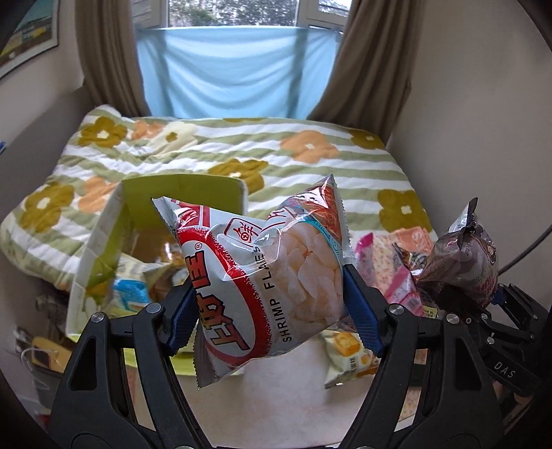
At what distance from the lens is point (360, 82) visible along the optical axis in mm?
1128

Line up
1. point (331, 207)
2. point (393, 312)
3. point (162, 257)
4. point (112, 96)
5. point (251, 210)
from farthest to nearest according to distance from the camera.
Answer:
point (112, 96), point (251, 210), point (162, 257), point (331, 207), point (393, 312)

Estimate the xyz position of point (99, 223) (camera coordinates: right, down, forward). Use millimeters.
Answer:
(-322, 21, 289)

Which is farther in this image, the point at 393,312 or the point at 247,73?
the point at 247,73

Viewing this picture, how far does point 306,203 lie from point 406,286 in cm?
33.4

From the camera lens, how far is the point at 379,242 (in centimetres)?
48.2

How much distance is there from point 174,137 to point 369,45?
4.228ft

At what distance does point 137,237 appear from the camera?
1.367ft

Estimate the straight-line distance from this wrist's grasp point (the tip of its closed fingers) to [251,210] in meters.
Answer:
0.65

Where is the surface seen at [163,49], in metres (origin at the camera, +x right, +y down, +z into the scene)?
(-0.724, -1.054, 0.927)

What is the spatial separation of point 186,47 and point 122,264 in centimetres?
134.3

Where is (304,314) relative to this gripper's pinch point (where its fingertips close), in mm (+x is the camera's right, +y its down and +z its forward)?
(13, 11, -44)

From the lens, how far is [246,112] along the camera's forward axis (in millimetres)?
1344

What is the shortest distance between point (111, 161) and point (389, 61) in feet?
5.71

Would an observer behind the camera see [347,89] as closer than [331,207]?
No

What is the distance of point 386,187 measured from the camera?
3.025 ft

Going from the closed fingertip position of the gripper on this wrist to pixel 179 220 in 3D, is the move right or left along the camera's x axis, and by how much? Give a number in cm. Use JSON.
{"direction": "left", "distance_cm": 4.6}

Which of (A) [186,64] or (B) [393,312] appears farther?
(A) [186,64]

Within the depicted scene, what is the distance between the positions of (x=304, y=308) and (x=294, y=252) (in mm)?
26

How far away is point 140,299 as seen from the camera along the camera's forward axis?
266mm

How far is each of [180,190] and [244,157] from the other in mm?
645

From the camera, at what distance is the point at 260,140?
3.604 feet

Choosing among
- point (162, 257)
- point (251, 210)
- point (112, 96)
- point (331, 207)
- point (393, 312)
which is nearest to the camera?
point (393, 312)

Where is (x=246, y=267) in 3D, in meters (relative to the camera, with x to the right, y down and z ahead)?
(-0.012, 0.023, 0.085)

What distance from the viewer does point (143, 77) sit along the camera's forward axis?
1016mm

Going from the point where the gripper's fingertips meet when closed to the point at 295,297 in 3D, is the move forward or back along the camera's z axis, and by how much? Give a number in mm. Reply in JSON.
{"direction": "back", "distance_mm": 44}

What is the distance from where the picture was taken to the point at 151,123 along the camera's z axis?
1158mm
